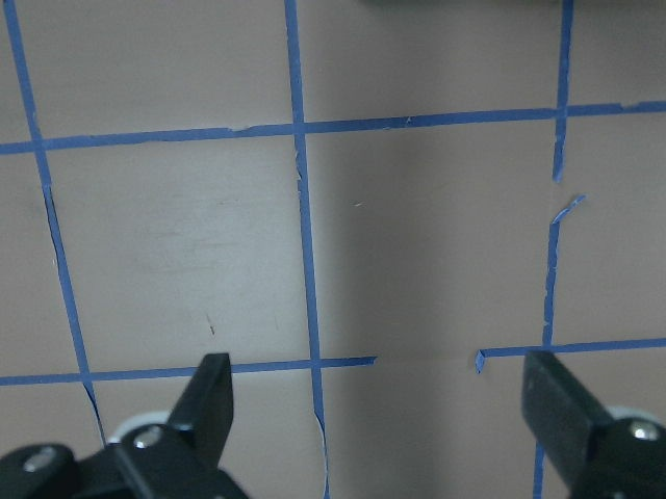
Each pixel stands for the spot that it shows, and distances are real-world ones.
Tell me the distance between the spot at (377, 57) and the spot at (276, 365).
Answer: 12.3 inches.
Tell me the depth offset from the spot at (377, 57) to the spot at (104, 390).
Answer: 3.2 inches.
What is the depth value of the spot at (650, 34)?
Answer: 16.7 inches.
Depth to the spot at (491, 480), please.
Answer: 21.2 inches.
please estimate depth for the spot at (276, 365)
Answer: 19.7 inches.
For this image, determine the depth of the spot at (537, 286).
Answer: 19.0 inches.
how far away is the spot at (650, 34) from the spot at (104, 390)
Answer: 24.5 inches.
From this vantage point, how far off is the spot at (562, 167)?
Answer: 17.8 inches.
